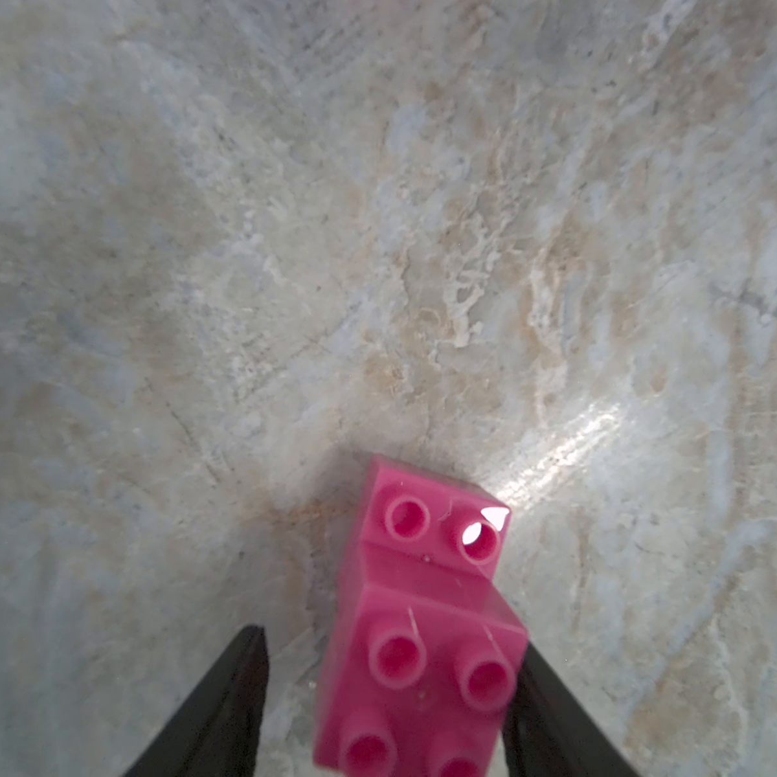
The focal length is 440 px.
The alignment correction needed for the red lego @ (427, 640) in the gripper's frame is 0.8 centimeters right and 2.0 centimeters up.
